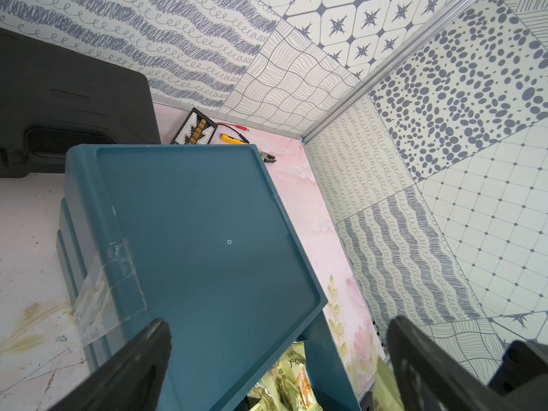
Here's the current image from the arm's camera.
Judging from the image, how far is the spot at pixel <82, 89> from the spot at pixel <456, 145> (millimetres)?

804 millimetres

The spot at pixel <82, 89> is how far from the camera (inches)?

The depth is 13.6 inches.

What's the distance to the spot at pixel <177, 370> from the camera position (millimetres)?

Around 153 millimetres.

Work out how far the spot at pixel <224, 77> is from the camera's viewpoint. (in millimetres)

Looks like 551 millimetres.

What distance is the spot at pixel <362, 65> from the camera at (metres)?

Roughly 0.677 metres from the viewpoint.

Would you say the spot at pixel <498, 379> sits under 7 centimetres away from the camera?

Nope.

